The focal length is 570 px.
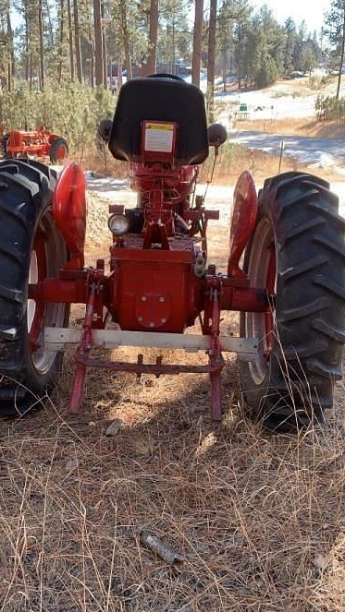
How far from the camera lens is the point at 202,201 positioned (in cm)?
540

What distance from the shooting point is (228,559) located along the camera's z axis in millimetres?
2128

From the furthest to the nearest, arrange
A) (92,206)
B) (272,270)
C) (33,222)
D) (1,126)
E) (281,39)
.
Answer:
(281,39), (1,126), (92,206), (272,270), (33,222)

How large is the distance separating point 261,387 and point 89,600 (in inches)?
53.1

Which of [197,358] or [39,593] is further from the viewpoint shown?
[197,358]

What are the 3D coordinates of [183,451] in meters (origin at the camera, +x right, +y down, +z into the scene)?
(0.05, 0.71, 2.79)

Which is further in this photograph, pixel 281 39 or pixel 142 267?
pixel 281 39

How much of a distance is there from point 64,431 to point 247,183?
1602 mm

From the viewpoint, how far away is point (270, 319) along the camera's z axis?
3.36 metres

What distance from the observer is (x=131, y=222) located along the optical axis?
13.9 ft

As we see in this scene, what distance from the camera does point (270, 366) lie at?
2745mm

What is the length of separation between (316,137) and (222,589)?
33.5 m

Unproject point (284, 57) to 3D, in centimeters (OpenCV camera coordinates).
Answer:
(1414, -3145, 7183)

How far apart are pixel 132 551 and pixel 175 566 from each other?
0.17m

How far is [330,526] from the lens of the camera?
2321mm

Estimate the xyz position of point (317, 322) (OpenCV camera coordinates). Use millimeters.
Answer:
(657, 75, 2595)

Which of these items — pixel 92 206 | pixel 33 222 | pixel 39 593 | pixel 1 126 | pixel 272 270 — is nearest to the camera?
pixel 39 593

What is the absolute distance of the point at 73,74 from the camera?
92.4 ft

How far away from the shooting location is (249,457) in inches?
108

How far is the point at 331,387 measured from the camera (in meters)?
2.71

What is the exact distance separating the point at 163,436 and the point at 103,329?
0.67 metres

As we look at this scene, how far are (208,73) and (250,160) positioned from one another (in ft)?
11.4

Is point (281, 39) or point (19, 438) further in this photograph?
point (281, 39)
